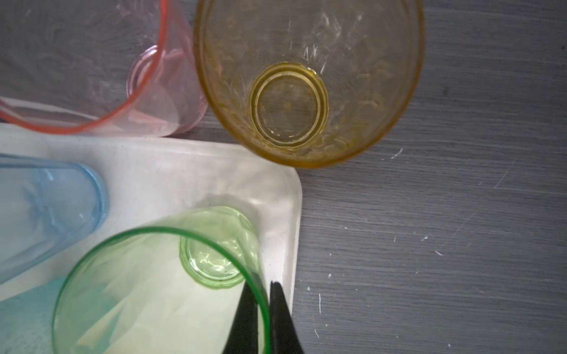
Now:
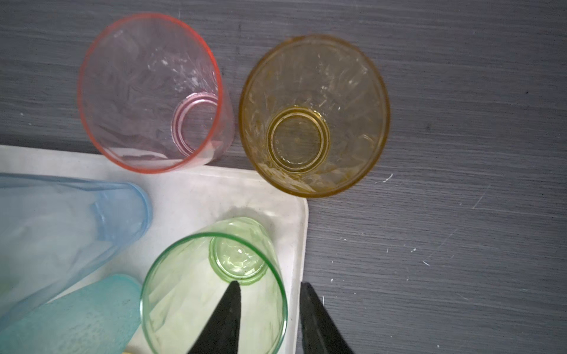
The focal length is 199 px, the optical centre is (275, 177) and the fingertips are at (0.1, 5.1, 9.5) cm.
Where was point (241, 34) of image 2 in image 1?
out of view
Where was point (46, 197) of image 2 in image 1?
out of view
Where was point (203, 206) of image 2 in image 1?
[172, 191]
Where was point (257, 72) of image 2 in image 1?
out of view
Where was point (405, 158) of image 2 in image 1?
[418, 129]
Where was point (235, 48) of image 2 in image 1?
out of view
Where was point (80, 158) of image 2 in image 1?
[11, 133]
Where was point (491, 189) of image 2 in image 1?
[516, 166]
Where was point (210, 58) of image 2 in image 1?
out of view
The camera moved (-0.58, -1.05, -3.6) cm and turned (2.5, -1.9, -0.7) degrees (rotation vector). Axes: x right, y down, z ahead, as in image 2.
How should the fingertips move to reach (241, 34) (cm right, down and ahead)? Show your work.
Match in image 1: out of view, so can't triangulate
Depth by eye ≈ 19.1 cm
Right of the camera ≈ -3.3 cm
Down from the camera ≈ -12.9 cm
From the fingertips = (right, down, depth) - fingertips = (-3.3, -12.9, 19.1) - (0.1, 5.1, 9.5) = (-3.4, -18.0, 9.6) cm
Between the fingers? no
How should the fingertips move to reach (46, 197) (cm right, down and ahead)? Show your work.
Match in image 1: out of view, so can't triangulate
Depth by eye ≈ 11.7 cm
Right of the camera = (x - centre x) * depth / focal length = (46 - 275) * 11.7 / 199 = -13.5 cm
Down from the camera = (y - centre y) * depth / focal length = (197 - 177) * 11.7 / 199 = 1.2 cm
From the fingertips = (right, down, depth) - fingertips = (-13.5, 1.2, 11.7) - (0.1, 5.1, 9.5) = (-13.6, -3.9, 2.2) cm
Between the fingers? no
